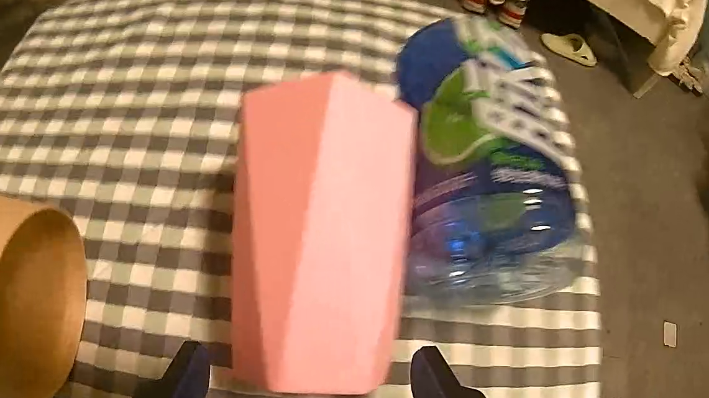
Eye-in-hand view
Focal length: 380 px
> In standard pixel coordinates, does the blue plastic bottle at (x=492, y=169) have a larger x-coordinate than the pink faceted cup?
yes
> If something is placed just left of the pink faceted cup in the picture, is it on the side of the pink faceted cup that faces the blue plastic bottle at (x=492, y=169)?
no
